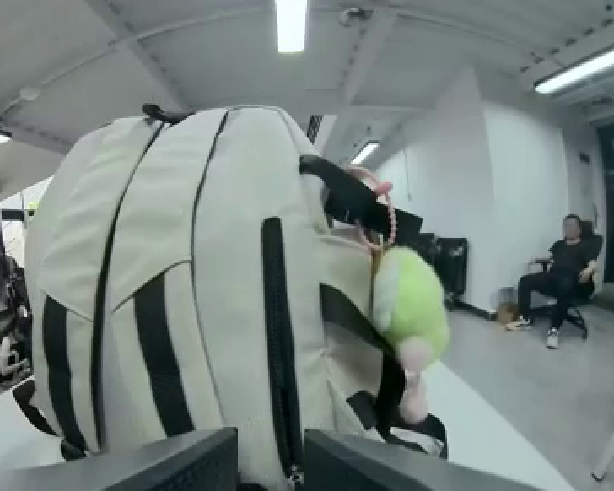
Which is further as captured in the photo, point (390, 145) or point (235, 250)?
point (390, 145)

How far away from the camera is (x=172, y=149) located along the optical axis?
22.4 centimetres

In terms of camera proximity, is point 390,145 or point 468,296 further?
point 390,145

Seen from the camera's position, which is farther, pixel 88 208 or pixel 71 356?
pixel 88 208

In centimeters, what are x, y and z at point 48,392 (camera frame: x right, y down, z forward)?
(-20.6, 10.4, 11.6)

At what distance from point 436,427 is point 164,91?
3169 mm

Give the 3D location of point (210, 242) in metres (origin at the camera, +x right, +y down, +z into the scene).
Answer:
(-0.063, -0.004, 0.161)

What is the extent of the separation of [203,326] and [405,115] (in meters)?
4.414

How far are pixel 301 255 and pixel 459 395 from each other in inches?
10.79

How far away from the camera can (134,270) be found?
146mm

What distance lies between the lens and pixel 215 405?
0.121 m

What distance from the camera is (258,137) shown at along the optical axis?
0.811 ft

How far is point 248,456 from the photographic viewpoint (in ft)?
0.387

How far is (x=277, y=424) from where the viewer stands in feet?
0.423

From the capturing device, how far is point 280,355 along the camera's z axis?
14.4 cm

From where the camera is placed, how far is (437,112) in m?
3.171

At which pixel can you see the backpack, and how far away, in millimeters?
(177, 267), 147 millimeters

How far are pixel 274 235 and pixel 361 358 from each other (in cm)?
10.9
